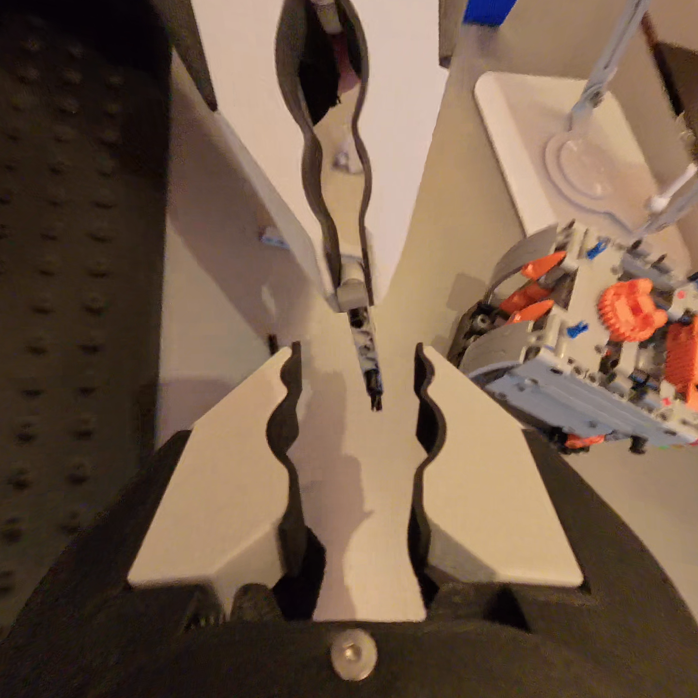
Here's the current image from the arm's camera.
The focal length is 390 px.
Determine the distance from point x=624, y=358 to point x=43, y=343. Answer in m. Straight line: 0.283 m.
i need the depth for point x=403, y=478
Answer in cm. Its depth is about 23.4 cm.
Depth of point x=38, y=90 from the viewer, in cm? Estimated at 25.4 cm.
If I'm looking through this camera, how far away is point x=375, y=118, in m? The depth is 0.110 m.
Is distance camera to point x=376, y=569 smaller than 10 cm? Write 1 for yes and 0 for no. 0
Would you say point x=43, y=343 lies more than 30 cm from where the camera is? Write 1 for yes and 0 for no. 0
